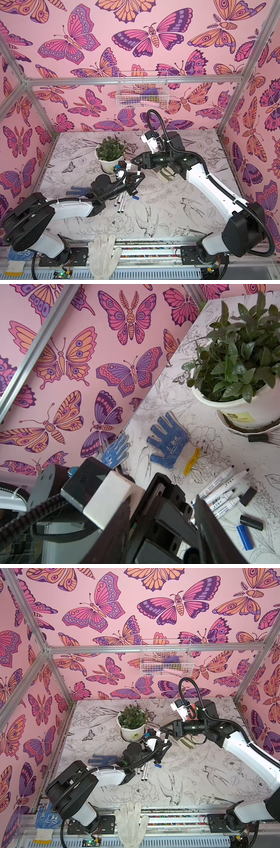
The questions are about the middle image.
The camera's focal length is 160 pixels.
**Tell me the end-effector-frame translation to the blue cap at (x=244, y=537). (Unit: mm)**
147 mm to the right, 208 mm down and 97 mm forward

